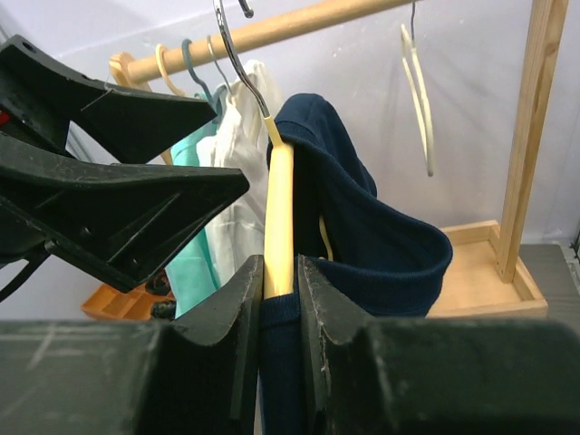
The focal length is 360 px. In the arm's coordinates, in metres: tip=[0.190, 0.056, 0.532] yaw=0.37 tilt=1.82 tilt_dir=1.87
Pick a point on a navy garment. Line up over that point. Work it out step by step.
Navy garment: at (391, 262)
Going straight down, the gripper lands at: (279, 264)
Error right in the image ≈ 0.049 m
Error up in the image ≈ 0.032 m
Image right, in the arm's axes = (cos(yaw), sin(yaw)) = (cos(0.37), sin(0.37)) = (0.932, 0.362)
Image up, in the arm's axes = (-sin(yaw), cos(yaw)) = (-0.362, 0.932)
Move = error right × image right + error up × image up = 0.049 × (0.932, 0.362) + 0.032 × (-0.362, 0.932) = (0.034, 0.048) m
Goal = tip + move = (0.190, 0.056) + (0.034, 0.048) = (0.224, 0.104) m
Length of the move = √(0.034² + 0.048²) = 0.059 m
Already lined up (within 0.02 m)? 0.059 ≥ 0.02, so no
